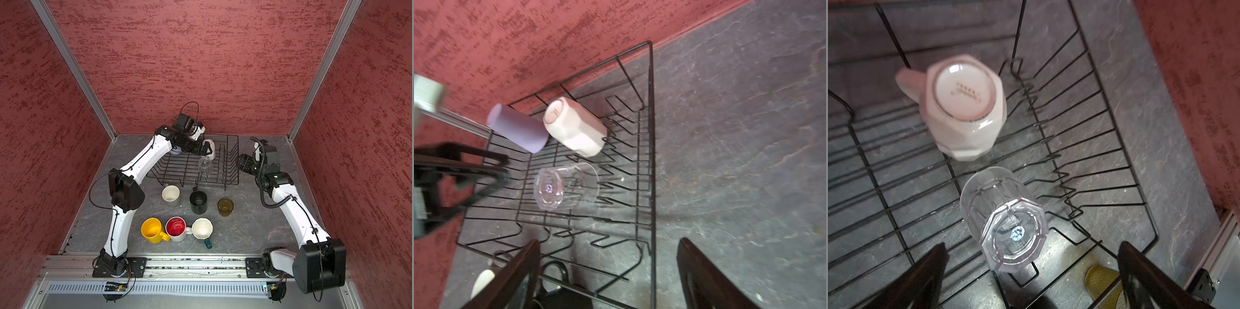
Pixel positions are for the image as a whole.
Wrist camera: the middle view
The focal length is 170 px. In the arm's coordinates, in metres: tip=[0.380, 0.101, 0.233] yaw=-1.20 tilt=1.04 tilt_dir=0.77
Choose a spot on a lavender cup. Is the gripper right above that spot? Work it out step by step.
Lavender cup: pixel (517, 128)
Going straight down, the gripper lands at: (684, 242)
Offset right in the image ≈ -0.313 m
Offset up in the image ≈ 0.232 m
Image right, in the arm's axes = (cos(yaw), sin(yaw)) = (cos(-1.20), sin(-1.20)) = (0.362, -0.932)
Image up, in the arm's axes = (-sin(yaw), cos(yaw)) = (0.932, 0.362)
Move = offset right × image right + offset up × image up = -0.313 × (0.362, -0.932) + 0.232 × (0.932, 0.362) = (0.103, 0.376) m
Target = tip + move = (0.380, 0.101) + (0.103, 0.376) = (0.483, 0.477) m
Length of the move = √(0.103² + 0.376²) = 0.390 m
Lined up (within 0.02 m)? 0.390 ≥ 0.02, so no
